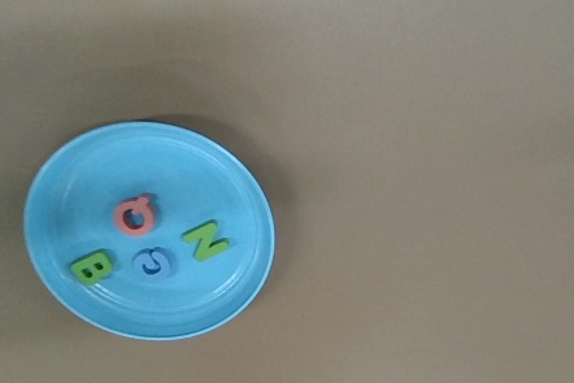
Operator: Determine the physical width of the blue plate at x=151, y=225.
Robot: 19.6 cm
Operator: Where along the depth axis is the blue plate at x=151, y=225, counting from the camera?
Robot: 42.1 cm
